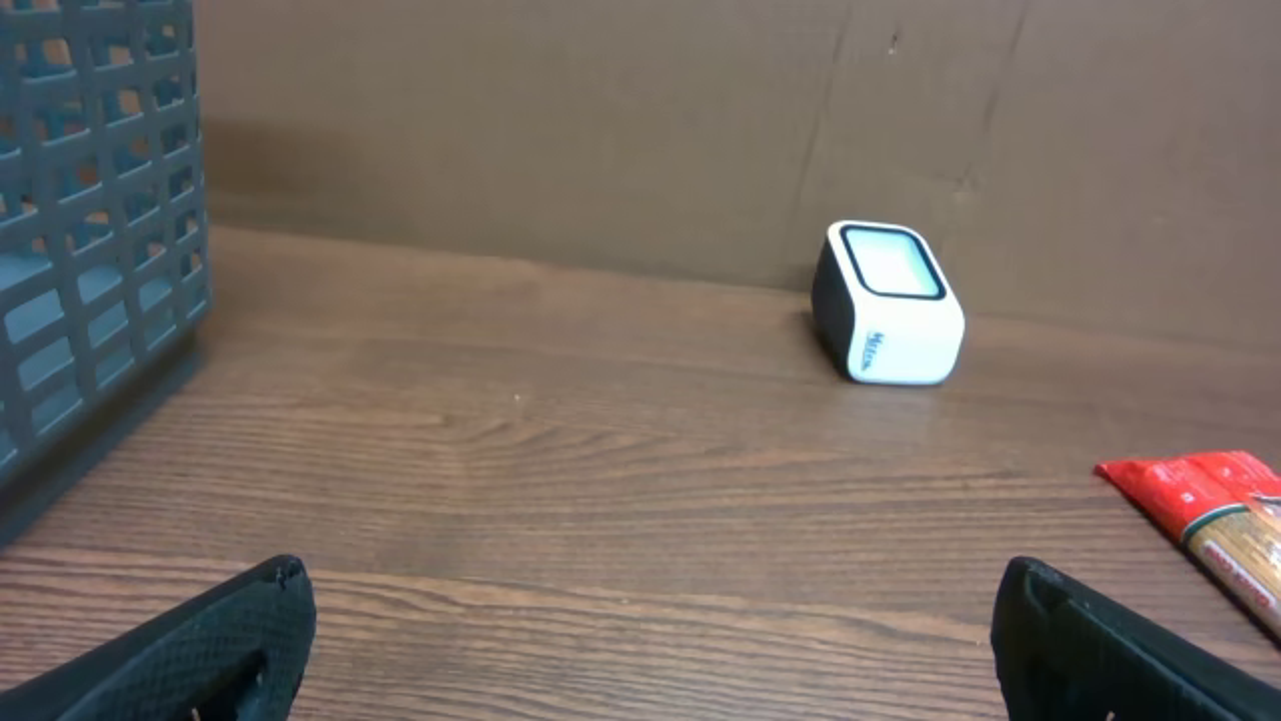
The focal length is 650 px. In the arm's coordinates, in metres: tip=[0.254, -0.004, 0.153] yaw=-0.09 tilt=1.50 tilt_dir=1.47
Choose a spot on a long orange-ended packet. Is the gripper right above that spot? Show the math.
Long orange-ended packet: pixel (1207, 493)
Where the gripper would land: below the picture
Offset right in the picture ≈ 0.350 m
Offset up in the picture ≈ 0.218 m
Picture right, in the arm's axes = (cos(yaw), sin(yaw)) = (cos(-0.09), sin(-0.09)) = (0.996, -0.090)
Picture up, in the arm's axes = (-sin(yaw), cos(yaw)) = (0.090, 0.996)
Move = offset right × picture right + offset up × picture up = 0.350 × (0.996, -0.090) + 0.218 × (0.090, 0.996) = (0.368, 0.186) m
Goal = tip + move = (0.254, -0.004) + (0.368, 0.186) = (0.622, 0.182) m
Distance to move = √(0.368² + 0.186²) = 0.412 m
Lined up (within 0.02 m)? 0.412 ≥ 0.02, so no
